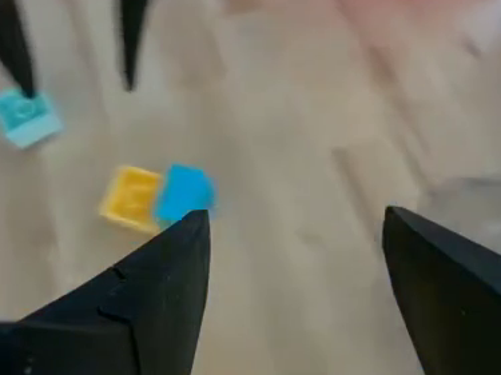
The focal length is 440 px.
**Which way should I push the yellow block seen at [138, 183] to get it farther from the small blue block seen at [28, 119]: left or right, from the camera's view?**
right

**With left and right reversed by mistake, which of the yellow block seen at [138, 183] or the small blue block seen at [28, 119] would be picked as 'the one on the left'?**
the yellow block

